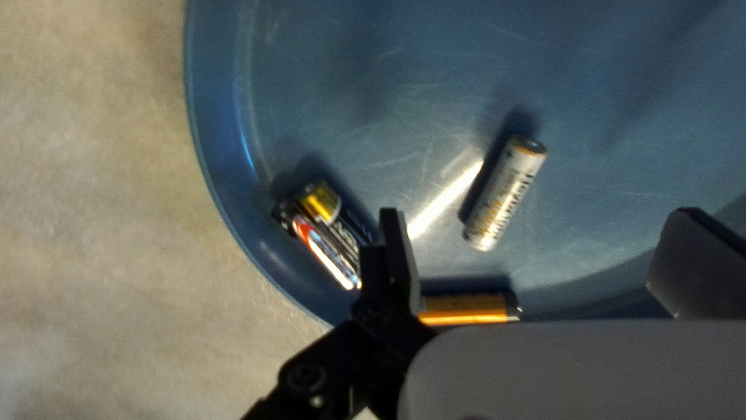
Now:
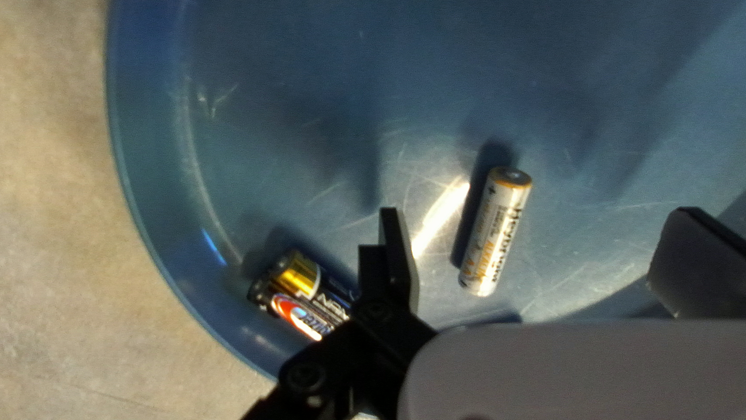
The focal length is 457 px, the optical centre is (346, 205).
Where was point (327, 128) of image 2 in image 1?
[372, 70]
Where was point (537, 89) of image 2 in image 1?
[569, 67]
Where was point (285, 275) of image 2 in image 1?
[308, 199]
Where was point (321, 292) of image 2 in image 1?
[338, 221]
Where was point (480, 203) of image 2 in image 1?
[496, 165]
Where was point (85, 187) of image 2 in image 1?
[144, 87]
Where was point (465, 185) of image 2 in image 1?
[486, 146]
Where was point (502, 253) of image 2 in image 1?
[507, 213]
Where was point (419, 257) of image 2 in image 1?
[430, 206]
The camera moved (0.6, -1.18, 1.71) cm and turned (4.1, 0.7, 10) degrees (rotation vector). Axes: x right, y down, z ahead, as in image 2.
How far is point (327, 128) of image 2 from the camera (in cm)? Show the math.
Match in image 1: (372, 70)
Lens distortion: small
Corrected for the turn = (372, 70) rotated by (-4.1, -0.7, -10) degrees = (345, 103)
Parallax in y = 103 - 128 = -25 px
Pixels from centre = 103 - 205 = -102 px
Depth = (focal length * move down - pixels from centre * move ahead) / parallax = (457 * (-1.18) - (-102) * 1.71) / (-25) = (-539.26 - (-174.42)) / (-25) = -364.84 / (-25) = 14.6 cm
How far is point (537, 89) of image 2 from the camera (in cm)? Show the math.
Match in image 1: (569, 67)
Lens distortion: small
Corrected for the turn = (569, 67) rotated by (-4.1, -0.7, -10) degrees = (534, 68)
Parallax in y = 68 - 89 = -21 px
Pixels from centre = 68 - 205 = -137 px
Depth = (focal length * move down - pixels from centre * move ahead) / parallax = (457 * (-1.18) - (-137) * 1.71) / (-21) = (-539.26 - (-234.27)) / (-21) = -304.99 / (-21) = 14.5 cm
